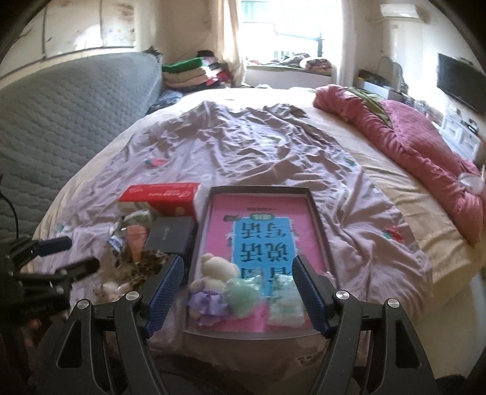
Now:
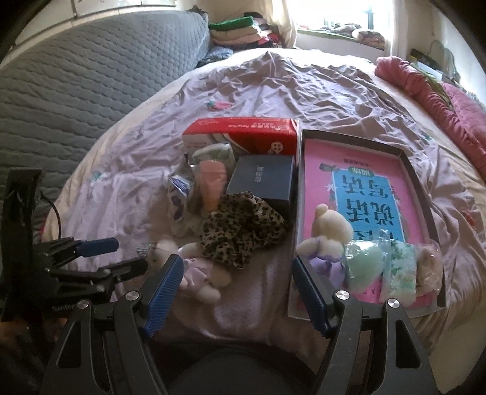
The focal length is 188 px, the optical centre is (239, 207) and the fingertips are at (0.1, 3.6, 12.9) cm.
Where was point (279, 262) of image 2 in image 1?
[184, 296]
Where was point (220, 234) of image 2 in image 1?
[141, 277]
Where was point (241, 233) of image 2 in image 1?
[155, 275]
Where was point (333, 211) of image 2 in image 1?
[217, 258]
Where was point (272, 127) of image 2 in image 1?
[177, 194]
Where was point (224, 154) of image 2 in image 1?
[144, 218]
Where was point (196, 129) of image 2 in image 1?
[126, 197]
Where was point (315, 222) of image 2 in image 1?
[202, 267]
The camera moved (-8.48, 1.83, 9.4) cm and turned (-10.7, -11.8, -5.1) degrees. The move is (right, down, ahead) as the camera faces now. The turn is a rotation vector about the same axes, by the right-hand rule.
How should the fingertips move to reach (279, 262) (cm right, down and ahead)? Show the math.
In image 1: (184, 296)
Lens distortion: too large to triangulate
Depth ≈ 21.1 cm
Right of the camera ≈ 4.7 cm
Down from the camera ≈ 6.4 cm
From the fingertips = (right, down, depth) − fingertips = (4.7, 6.4, 21.1) − (0.1, 3.6, 12.9) = (4.6, 2.8, 8.2) cm
Between the fingers? no
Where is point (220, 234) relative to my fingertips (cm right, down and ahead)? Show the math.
In image 1: (141, 277)
Lens distortion: too large to triangulate
Depth ≈ 19.9 cm
Right of the camera = (x − centre x) × depth ÷ focal length = (220 − 239) × 19.9 ÷ 188 = -2.0 cm
Down from the camera = (y − centre y) × depth ÷ focal length = (234 − 207) × 19.9 ÷ 188 = 2.9 cm
From the fingertips = (right, down, depth) − fingertips = (-2.0, 2.9, 19.9) − (0.1, 3.6, 12.9) = (-2.1, -0.7, 7.0) cm
Between the fingers? no
